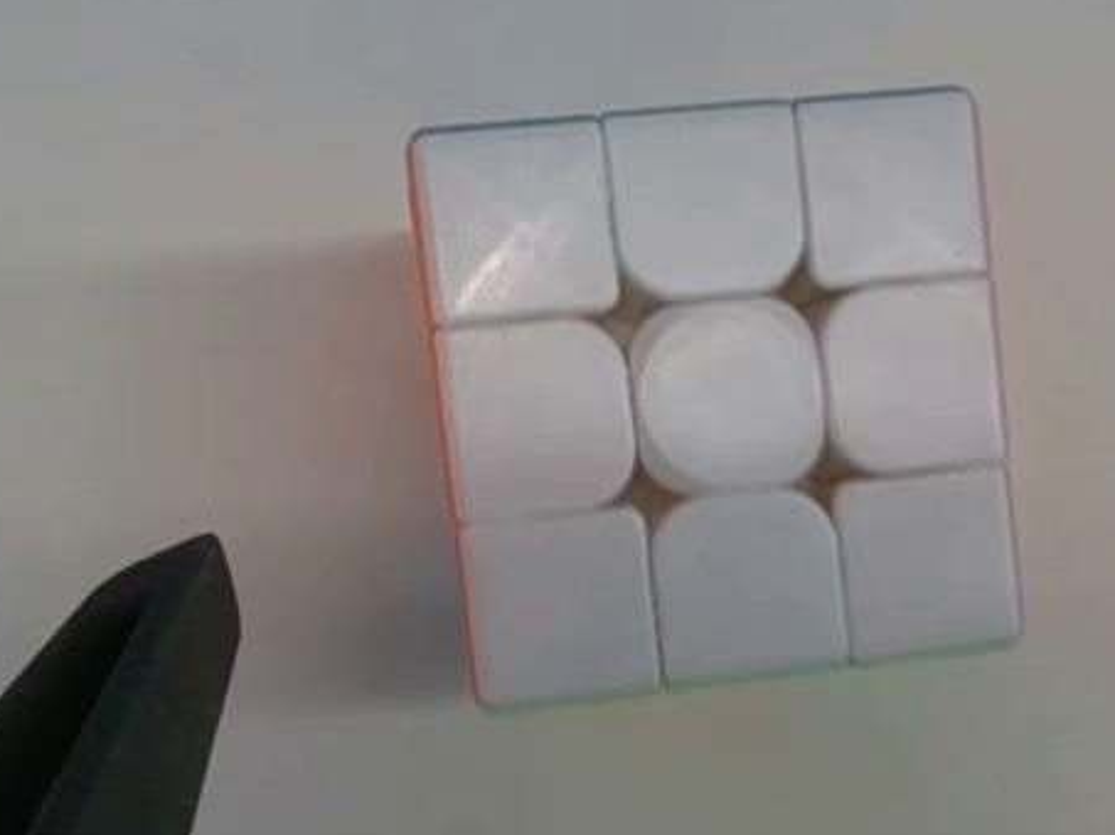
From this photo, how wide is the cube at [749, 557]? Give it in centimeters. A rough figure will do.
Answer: 2 cm
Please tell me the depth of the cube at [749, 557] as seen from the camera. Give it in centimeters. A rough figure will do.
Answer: 16 cm
